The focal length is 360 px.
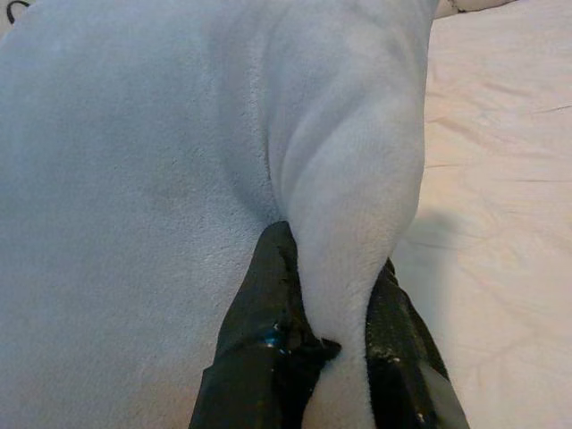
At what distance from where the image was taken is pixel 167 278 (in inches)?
3.97

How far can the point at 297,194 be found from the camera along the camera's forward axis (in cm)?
7.8

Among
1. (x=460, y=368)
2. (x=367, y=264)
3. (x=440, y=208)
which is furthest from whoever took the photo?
(x=440, y=208)

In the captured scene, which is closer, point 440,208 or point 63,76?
point 63,76

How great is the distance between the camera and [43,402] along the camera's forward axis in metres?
0.093

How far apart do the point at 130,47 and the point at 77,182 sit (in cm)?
4.6

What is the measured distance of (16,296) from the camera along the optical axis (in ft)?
0.359

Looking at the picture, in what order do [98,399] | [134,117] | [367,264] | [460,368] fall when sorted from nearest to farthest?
[367,264]
[98,399]
[134,117]
[460,368]

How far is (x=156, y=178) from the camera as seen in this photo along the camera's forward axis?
4.25 inches

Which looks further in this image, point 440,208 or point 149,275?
point 440,208

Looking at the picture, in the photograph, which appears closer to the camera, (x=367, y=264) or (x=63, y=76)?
(x=367, y=264)

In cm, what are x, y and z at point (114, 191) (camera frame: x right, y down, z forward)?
(-5.2, -0.6, 10.9)

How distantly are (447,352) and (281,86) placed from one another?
252 millimetres

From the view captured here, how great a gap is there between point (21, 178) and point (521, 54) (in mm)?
801

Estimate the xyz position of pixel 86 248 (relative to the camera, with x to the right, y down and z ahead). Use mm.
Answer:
(-59, 11, 107)

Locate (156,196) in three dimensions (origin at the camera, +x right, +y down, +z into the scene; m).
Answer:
(-0.038, -0.005, 0.107)

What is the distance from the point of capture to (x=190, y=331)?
0.309ft

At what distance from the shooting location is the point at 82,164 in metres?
0.113

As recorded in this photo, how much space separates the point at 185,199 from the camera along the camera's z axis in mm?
106

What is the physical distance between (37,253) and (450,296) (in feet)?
0.963

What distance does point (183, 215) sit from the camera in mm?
105

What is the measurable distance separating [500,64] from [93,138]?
74.0cm

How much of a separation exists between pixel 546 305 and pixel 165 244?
29.8cm
